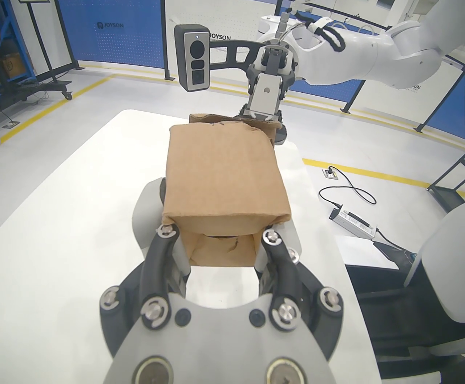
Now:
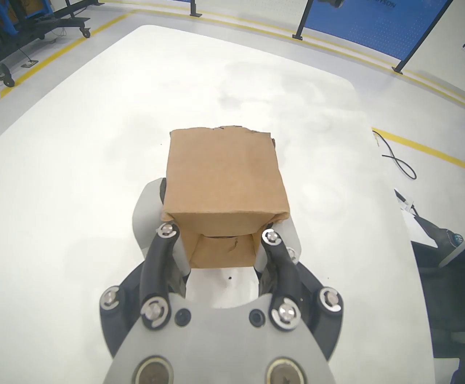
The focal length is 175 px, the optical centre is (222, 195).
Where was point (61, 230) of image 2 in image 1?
[64, 307]
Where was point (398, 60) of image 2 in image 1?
[344, 102]
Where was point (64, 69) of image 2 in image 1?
[46, 130]
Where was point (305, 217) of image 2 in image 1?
hidden
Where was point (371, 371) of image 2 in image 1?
out of view
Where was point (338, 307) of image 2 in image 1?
on the gripper
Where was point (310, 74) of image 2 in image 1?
hidden
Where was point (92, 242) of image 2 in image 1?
[91, 315]
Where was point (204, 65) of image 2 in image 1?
hidden
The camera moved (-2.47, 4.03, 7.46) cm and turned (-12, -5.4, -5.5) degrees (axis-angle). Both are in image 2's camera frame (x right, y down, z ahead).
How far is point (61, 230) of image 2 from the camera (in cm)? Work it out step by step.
In image 1: (64, 307)
Lens distortion: too large to triangulate
Depth: about 16.5 cm
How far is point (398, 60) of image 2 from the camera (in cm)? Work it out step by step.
In image 1: (344, 102)
Lens distortion: too large to triangulate
Depth: about 219.7 cm
